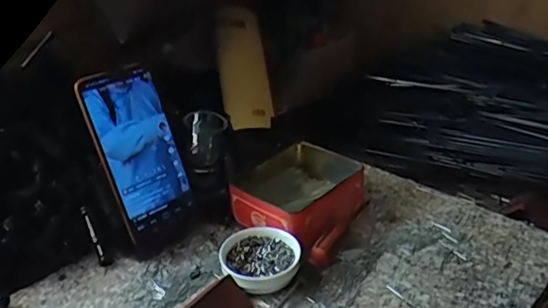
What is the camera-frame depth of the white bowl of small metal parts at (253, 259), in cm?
46.9
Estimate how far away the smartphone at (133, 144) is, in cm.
49.4
